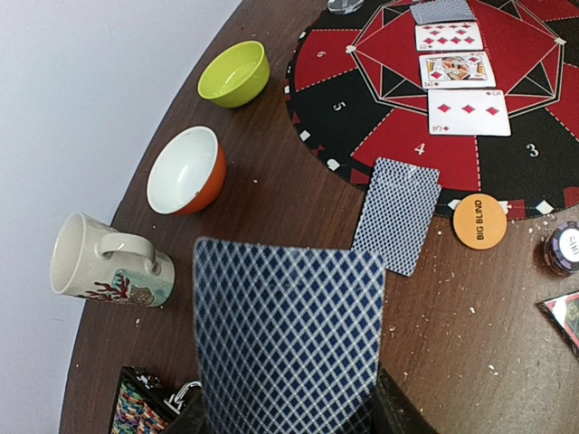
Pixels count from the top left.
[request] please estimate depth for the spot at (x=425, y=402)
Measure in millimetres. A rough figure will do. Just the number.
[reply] 202
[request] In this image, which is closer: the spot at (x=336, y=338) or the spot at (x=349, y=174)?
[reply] spot at (x=336, y=338)
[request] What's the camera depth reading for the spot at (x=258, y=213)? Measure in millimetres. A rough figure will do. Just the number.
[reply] 336
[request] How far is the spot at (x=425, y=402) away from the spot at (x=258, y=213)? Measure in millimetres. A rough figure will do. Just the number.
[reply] 253
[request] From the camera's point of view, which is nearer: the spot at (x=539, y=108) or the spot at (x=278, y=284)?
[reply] spot at (x=278, y=284)
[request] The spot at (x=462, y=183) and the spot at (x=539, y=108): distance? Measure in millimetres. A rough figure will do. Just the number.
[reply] 130
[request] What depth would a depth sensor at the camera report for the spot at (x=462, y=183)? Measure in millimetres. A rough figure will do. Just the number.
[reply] 247
